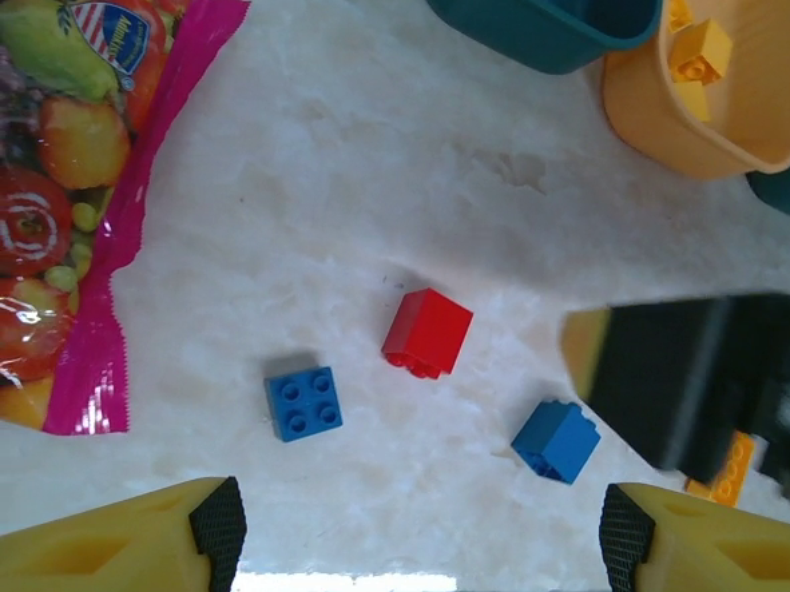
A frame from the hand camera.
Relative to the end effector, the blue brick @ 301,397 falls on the left.
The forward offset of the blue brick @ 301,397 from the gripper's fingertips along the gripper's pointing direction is 14.8 centimeters.
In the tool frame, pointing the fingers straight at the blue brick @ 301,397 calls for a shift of 6.0 centimeters to the left and 8.0 centimeters down.
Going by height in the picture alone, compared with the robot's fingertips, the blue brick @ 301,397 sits higher.
